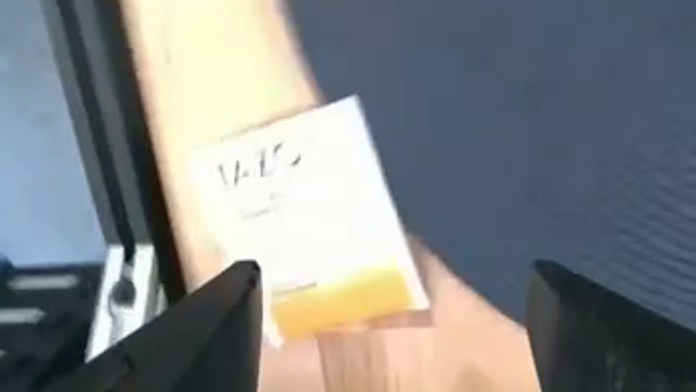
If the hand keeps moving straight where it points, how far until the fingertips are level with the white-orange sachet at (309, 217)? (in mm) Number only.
125

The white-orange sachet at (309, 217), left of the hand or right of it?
left

